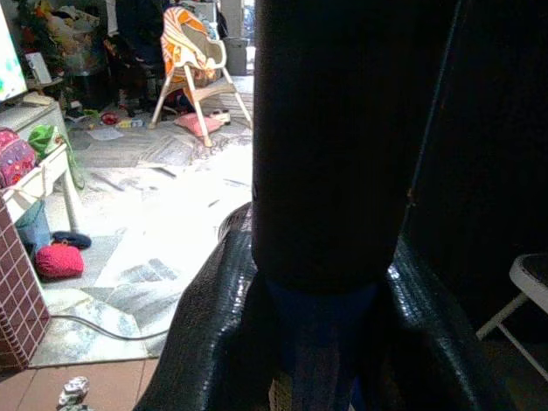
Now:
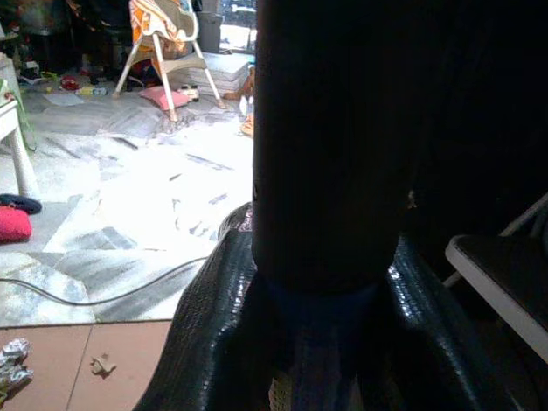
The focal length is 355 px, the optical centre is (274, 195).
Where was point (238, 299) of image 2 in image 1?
on the gripper
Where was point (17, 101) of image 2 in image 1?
[65, 144]
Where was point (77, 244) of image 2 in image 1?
[125, 277]
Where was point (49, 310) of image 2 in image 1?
[104, 346]
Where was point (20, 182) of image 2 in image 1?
[71, 218]
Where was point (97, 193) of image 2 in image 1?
[141, 225]
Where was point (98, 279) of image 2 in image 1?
[148, 312]
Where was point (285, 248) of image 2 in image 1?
on the gripper
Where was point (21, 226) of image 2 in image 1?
[74, 262]
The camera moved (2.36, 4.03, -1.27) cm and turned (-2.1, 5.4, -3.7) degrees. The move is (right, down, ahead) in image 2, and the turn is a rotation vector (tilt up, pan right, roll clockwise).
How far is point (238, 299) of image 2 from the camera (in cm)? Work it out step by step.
In image 1: it moves with the camera, so can't triangulate
Depth by eye: about 5.8 cm
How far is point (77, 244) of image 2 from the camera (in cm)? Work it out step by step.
In image 1: (125, 277)
Lens distortion: small
Corrected for the turn = (125, 277) rotated by (2.1, -5.4, 3.7) degrees = (80, 256)
Disparity in y = 256 - 244 = 12 px
Pixels from centre = 256 - 195 = 61 px
Depth = (focal length * move down - pixels from centre * move ahead) / disparity = (355 * 4.03 - 61 * (-1.27)) / 12 = (1430.65 - (-77.47)) / 12 = 1508.12 / 12 = 125.7 cm
